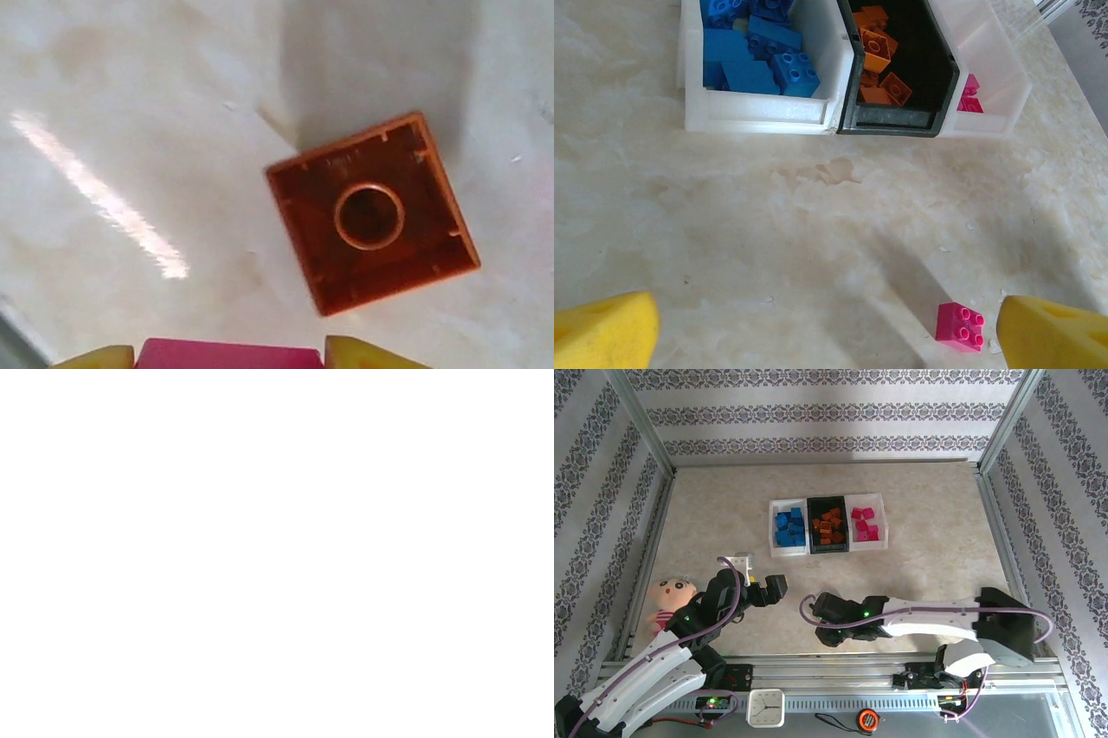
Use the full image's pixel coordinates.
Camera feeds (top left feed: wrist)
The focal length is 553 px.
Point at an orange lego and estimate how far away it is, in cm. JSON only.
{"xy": [372, 214], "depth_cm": 11.0}
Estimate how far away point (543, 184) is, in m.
0.120
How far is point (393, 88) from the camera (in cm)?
12.6
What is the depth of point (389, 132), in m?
0.111
